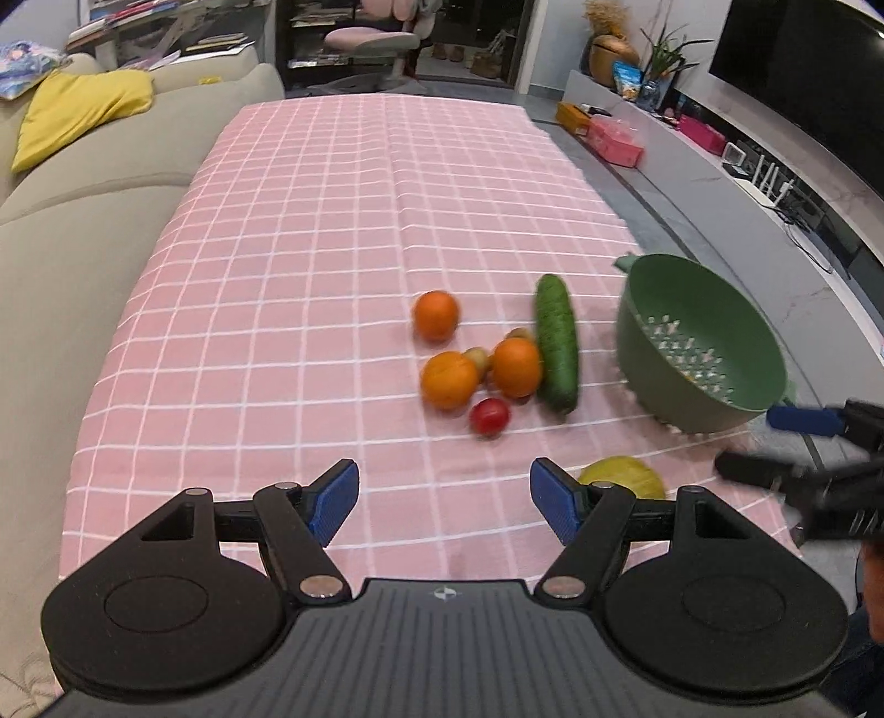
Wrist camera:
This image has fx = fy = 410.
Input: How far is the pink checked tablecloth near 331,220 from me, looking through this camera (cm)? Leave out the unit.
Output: 45.0
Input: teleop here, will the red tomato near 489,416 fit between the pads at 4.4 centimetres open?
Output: yes
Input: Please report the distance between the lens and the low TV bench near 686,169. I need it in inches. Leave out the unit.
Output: 58.1
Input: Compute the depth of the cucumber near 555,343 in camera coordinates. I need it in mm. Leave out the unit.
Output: 332
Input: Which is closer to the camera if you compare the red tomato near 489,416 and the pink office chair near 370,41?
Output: red tomato
